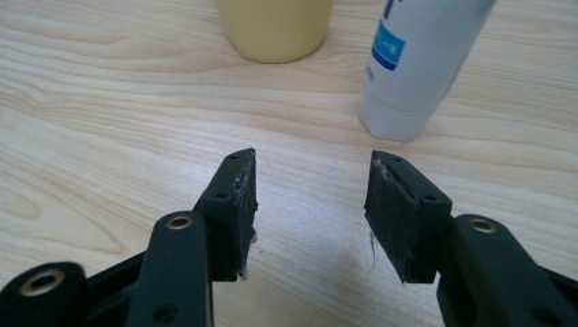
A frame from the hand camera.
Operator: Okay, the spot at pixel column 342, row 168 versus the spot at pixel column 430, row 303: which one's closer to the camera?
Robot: The spot at pixel column 430, row 303
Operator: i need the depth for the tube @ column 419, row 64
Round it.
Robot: 0.11 meters
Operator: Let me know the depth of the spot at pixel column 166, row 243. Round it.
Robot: 0.06 meters
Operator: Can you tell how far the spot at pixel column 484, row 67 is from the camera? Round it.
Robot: 0.19 meters
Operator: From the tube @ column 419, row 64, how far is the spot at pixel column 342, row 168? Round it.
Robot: 0.06 meters
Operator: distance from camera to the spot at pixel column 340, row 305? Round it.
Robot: 0.11 meters
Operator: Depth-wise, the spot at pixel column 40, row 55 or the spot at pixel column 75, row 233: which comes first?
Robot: The spot at pixel column 75, row 233
